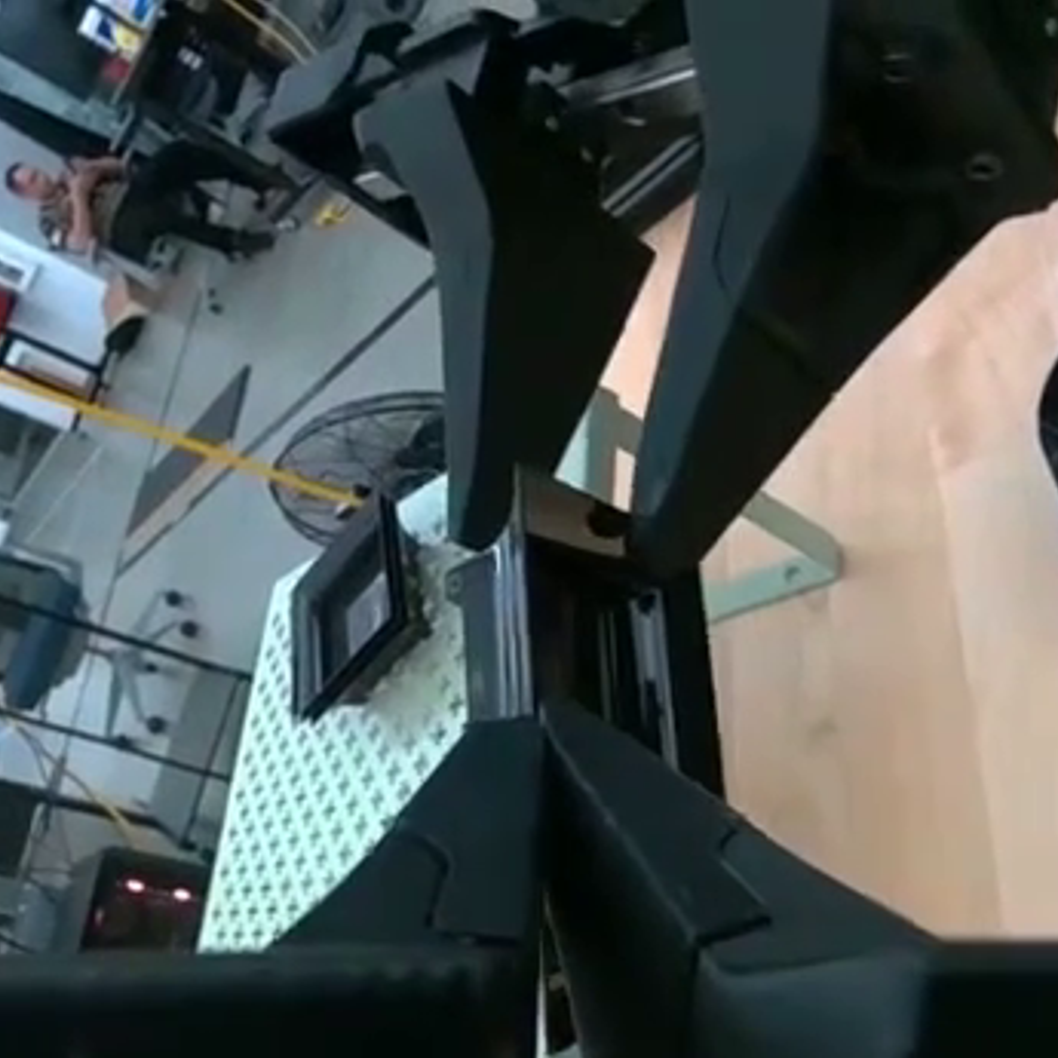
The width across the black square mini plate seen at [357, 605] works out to 6.3 cm.
